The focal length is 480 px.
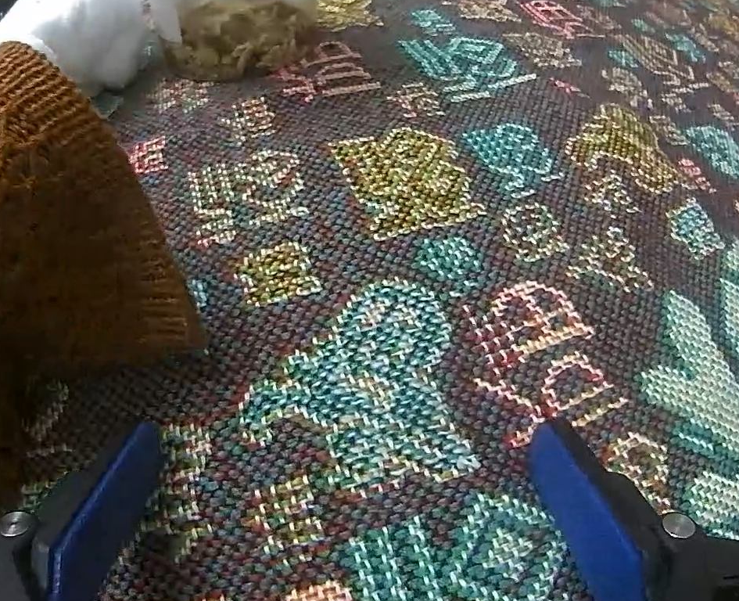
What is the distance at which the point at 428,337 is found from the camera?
5.10 inches

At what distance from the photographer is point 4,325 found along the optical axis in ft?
0.279

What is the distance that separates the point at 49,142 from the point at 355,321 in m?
0.089

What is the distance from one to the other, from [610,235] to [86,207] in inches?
6.08

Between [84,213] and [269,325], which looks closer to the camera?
[84,213]

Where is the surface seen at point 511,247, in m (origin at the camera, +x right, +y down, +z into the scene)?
(0.045, -0.016, 0.148)

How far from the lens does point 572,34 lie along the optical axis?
24.1 centimetres

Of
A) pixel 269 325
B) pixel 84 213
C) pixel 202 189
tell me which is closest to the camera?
pixel 84 213

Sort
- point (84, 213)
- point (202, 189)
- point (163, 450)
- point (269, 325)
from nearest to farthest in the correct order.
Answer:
point (84, 213) → point (163, 450) → point (269, 325) → point (202, 189)

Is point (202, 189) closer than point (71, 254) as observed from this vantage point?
No

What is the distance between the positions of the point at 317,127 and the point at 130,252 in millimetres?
106

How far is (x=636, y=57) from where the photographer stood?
0.771ft

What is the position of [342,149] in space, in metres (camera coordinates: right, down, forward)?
(-0.009, -0.055, 0.170)

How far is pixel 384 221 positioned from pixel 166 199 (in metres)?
0.077

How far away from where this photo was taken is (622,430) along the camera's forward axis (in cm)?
11.5

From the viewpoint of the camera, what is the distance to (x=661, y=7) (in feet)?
0.987

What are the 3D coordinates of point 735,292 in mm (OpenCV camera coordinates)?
(133, -2, 139)

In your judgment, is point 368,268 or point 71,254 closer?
point 71,254

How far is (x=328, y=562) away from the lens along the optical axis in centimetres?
9.7

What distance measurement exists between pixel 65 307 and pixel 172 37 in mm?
152

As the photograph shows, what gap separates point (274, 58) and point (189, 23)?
44mm

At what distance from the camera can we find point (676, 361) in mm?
125

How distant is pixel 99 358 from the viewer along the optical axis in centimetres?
10.7
